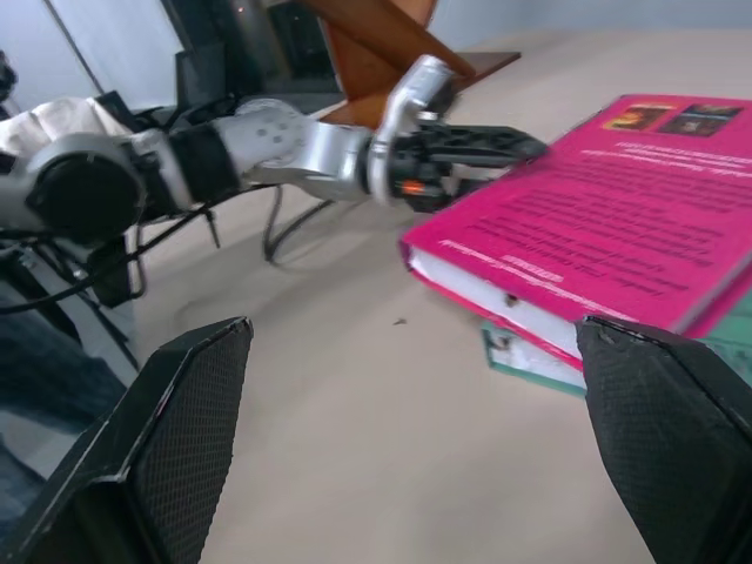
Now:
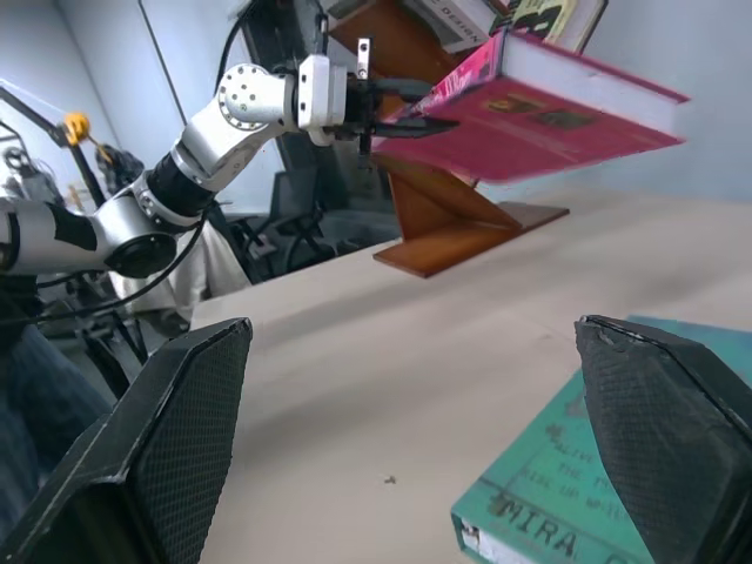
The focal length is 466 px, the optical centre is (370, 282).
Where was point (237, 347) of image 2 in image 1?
on the gripper
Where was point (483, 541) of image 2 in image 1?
[515, 351]
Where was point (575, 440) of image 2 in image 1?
hidden
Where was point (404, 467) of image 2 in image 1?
[412, 307]
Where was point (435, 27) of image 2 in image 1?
out of view
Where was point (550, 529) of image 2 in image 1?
hidden
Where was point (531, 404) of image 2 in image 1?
hidden
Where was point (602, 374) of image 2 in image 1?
on the gripper
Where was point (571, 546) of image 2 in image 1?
hidden
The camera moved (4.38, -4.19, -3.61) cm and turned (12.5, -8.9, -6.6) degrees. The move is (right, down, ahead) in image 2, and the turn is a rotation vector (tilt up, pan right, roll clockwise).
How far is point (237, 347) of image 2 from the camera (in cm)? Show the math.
Same point in image 1: it moves with the camera, so can't triangulate
Depth ≈ 9.2 cm
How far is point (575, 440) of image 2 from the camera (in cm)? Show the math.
Same point in image 1: hidden, so can't triangulate
Depth ≈ 27.4 cm
